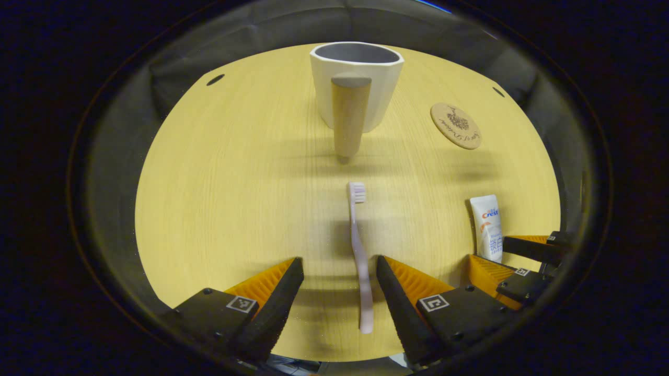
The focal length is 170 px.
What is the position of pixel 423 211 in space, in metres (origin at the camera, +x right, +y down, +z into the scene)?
(0.094, 0.025, 0.160)

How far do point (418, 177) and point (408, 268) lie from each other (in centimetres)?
11.2

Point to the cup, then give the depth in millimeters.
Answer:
(356, 83), 75 millimeters

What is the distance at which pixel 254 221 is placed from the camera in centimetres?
16.1

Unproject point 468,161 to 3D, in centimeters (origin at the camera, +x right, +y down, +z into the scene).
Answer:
(18.7, -4.6, 17.6)

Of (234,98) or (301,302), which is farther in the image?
(234,98)

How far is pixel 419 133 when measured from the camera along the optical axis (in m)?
0.191

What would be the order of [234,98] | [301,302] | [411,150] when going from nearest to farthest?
1. [301,302]
2. [411,150]
3. [234,98]

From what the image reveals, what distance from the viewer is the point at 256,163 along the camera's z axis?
0.182m

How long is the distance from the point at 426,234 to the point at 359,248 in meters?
0.074

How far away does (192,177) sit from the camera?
18.4cm

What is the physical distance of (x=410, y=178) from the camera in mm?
171

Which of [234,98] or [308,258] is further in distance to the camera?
[234,98]

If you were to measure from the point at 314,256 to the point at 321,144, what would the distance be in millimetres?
137

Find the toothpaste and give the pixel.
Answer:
[487,227]

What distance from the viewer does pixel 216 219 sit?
16.2 centimetres

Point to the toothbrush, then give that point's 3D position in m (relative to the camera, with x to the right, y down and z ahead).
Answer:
(359,256), at (0.023, 0.070, 0.145)

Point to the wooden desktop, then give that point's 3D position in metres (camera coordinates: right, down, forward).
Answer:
[220,209], at (-0.137, 0.026, 0.165)

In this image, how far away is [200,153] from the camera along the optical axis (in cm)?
19.6

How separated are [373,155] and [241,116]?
215 mm

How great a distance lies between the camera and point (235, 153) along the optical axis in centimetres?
18.9
